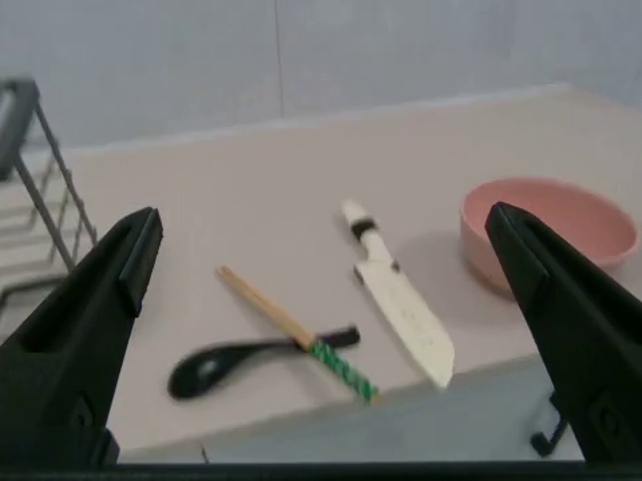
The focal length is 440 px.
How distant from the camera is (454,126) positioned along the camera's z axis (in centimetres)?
80.8

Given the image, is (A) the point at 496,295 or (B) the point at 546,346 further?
(A) the point at 496,295

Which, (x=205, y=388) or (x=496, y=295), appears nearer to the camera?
(x=205, y=388)

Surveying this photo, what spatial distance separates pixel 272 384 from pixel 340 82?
64.2cm

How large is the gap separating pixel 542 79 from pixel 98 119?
2.924 ft

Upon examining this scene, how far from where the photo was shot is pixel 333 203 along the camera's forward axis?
591mm

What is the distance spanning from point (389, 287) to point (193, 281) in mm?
206

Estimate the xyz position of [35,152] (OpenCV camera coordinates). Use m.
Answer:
(-0.505, -0.155, 0.750)

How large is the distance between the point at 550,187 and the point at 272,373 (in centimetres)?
34.4

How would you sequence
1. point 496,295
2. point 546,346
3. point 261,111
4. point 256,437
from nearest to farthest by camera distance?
point 546,346, point 256,437, point 496,295, point 261,111

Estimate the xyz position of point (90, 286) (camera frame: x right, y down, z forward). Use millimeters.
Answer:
(-52, 10, 95)

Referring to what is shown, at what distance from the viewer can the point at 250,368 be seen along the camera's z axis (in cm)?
37.0

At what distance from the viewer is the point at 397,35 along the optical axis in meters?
0.823

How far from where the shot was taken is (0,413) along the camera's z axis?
64 mm

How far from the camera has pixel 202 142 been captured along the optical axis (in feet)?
2.563

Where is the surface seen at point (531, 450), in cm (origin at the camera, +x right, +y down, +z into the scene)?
(23.6, 23.8, 50.7)

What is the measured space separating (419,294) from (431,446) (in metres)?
0.150

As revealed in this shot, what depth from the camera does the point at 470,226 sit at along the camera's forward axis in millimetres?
410

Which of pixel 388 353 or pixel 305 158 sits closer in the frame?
pixel 388 353

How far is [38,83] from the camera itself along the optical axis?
69.5 centimetres

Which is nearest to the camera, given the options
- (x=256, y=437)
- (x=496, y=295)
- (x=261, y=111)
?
(x=256, y=437)

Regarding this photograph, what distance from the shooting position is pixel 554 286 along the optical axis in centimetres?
10.1

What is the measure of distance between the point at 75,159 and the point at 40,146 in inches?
2.86
